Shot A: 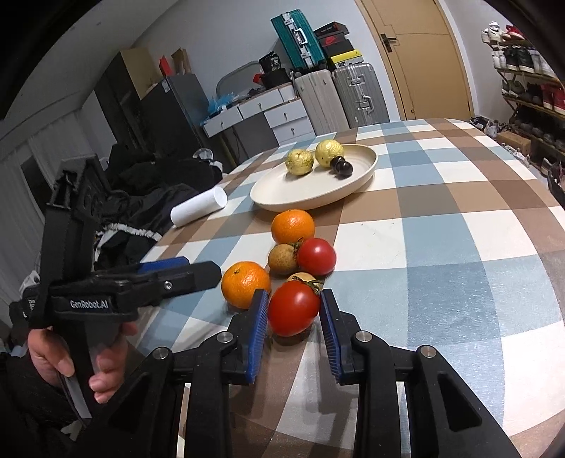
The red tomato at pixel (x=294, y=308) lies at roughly 12.3 cm from the camera.
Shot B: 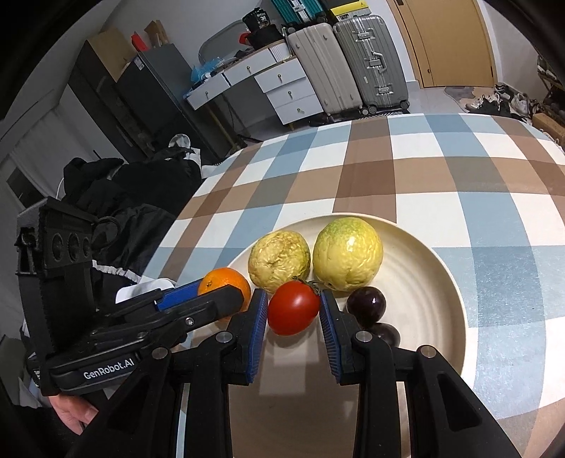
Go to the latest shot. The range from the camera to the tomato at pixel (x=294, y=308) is 12.3 cm.
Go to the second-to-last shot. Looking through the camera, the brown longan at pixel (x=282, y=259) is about 19.8 cm away.
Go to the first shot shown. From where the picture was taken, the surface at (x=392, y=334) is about 12.6 cm away.
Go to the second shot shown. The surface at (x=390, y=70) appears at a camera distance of 108.6 cm.
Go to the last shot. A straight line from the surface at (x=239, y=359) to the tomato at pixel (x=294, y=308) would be 5.8 cm long.
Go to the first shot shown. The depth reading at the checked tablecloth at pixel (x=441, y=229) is 17.7 cm.
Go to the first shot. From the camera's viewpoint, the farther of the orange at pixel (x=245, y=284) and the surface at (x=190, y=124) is the surface at (x=190, y=124).
